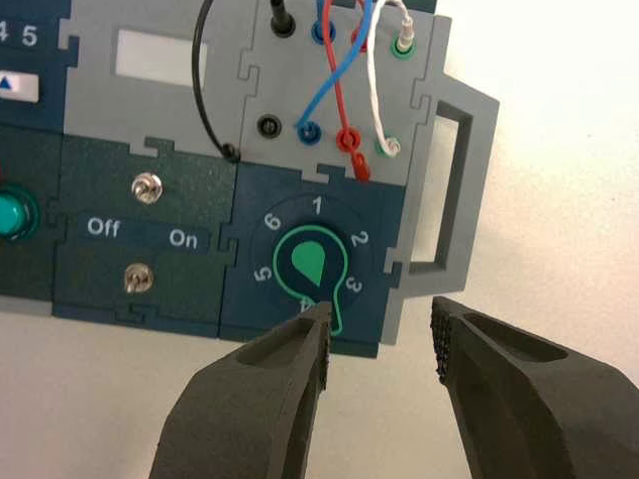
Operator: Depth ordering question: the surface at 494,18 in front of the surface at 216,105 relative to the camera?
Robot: no
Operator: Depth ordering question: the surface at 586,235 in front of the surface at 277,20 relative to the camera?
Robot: no
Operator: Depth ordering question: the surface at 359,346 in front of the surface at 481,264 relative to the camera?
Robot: yes
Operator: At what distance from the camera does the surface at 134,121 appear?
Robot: It's 0.253m away.
